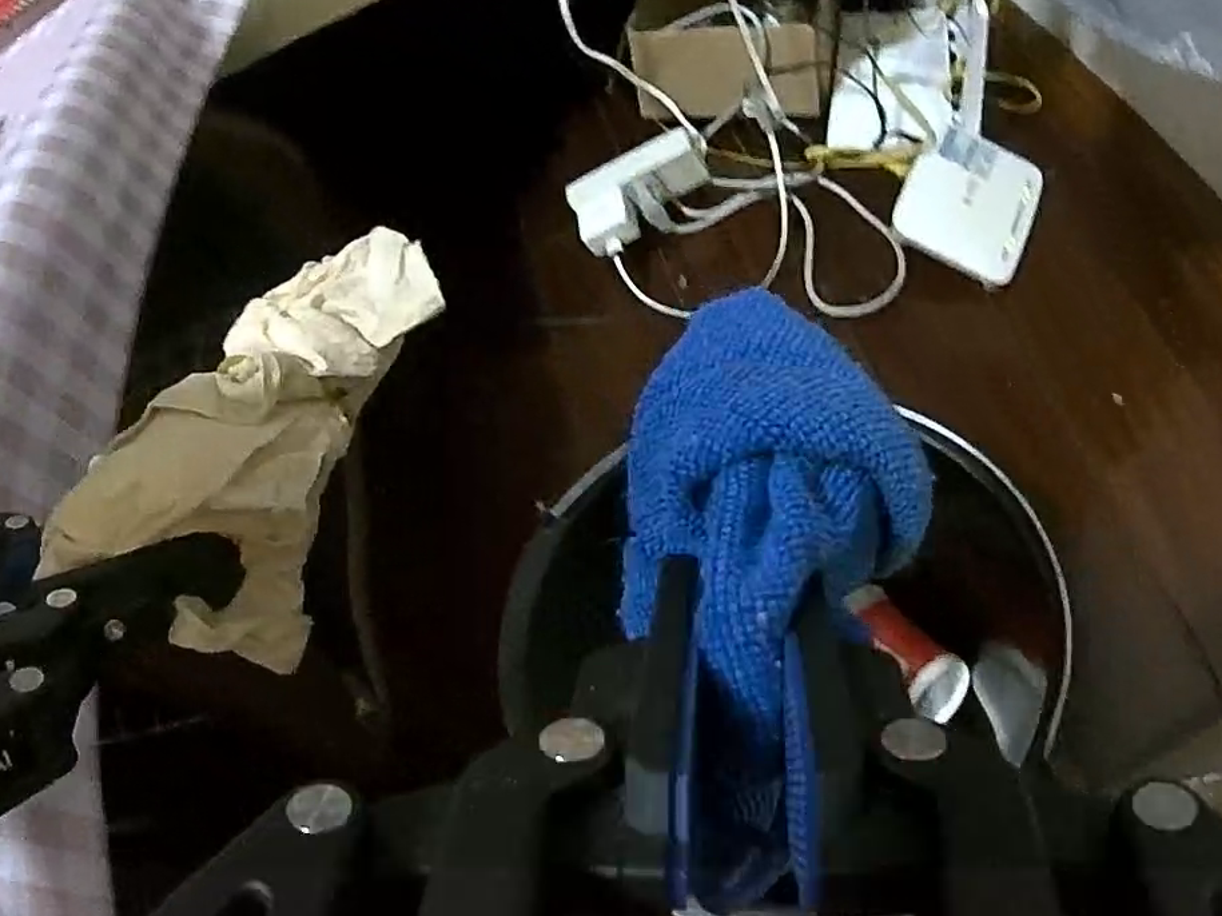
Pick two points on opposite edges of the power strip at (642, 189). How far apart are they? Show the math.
True size ≈ 13.4 cm
Edge pixels: (578, 227), (703, 154)
Size in the image = √((703 − 578)² + (227 − 154)²) = 145 px
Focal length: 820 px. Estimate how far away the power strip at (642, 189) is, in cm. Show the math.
Depth = focal length × true size / size in the image = 820 × 13.4 / 145 = 75.8 cm
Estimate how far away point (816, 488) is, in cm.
11.1
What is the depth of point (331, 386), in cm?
17.9
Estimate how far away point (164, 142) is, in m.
0.395
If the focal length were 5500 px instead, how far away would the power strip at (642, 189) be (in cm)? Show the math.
Depth = focal length × true size / size in the image = 5500 × 13.4 / 145 = 508.3 cm
